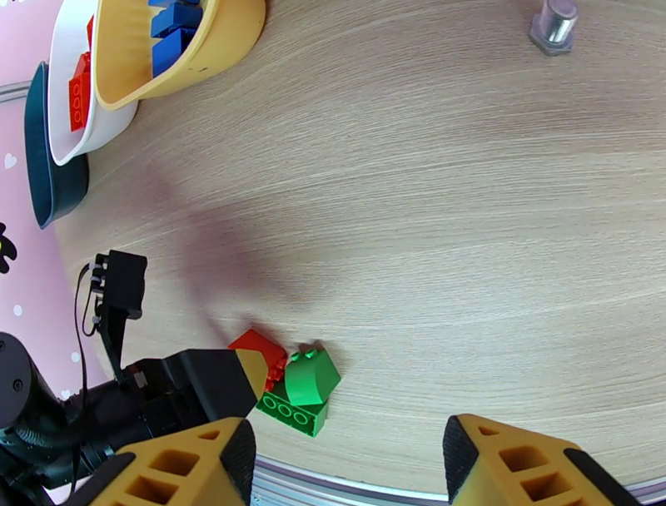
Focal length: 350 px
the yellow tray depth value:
16.3 centimetres
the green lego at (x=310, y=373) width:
4.1 centimetres
